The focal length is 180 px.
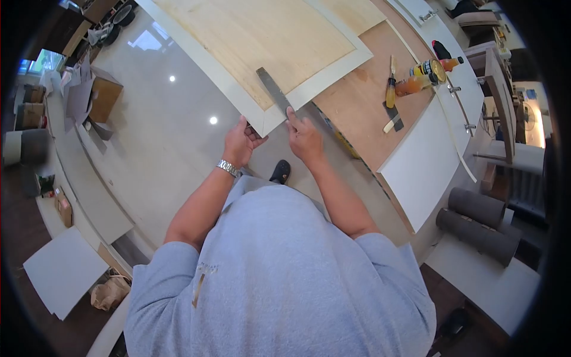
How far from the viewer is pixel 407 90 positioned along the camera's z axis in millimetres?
439

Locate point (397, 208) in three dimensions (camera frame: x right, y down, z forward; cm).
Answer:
(44.3, 10.5, 57.6)

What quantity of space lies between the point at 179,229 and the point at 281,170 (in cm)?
98.6

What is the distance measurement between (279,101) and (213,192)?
0.914ft

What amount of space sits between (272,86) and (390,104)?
15.76 inches

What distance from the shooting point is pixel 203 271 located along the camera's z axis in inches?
7.61

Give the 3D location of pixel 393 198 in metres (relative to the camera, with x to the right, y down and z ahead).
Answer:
(0.407, 0.066, 0.559)

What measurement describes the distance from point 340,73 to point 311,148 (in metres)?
0.262

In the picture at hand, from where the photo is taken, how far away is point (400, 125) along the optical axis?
0.526 metres

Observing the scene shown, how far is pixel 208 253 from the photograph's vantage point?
0.226 metres

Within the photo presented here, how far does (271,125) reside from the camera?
0.462 m

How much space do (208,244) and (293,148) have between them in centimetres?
29.9

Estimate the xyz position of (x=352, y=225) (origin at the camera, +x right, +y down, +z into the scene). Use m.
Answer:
(0.153, 0.094, 0.349)

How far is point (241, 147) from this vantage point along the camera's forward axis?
420mm

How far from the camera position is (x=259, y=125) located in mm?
468

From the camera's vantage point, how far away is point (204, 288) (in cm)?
16.9

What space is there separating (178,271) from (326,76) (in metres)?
0.562

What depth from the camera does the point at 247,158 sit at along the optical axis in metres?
0.455
